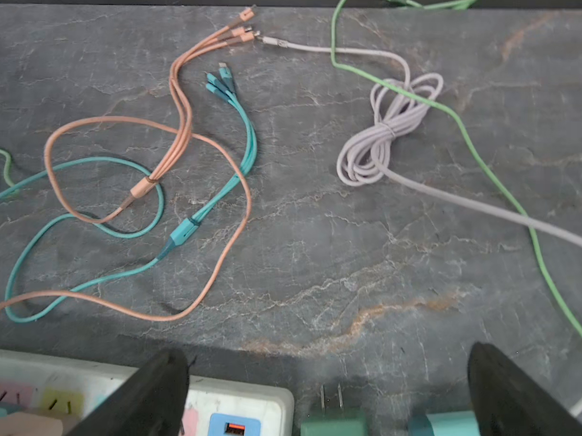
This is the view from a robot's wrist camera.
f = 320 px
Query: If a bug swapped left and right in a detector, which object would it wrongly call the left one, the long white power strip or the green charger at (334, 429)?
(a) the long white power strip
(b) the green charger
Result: (b)
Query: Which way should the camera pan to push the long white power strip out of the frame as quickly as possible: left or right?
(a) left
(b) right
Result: (b)
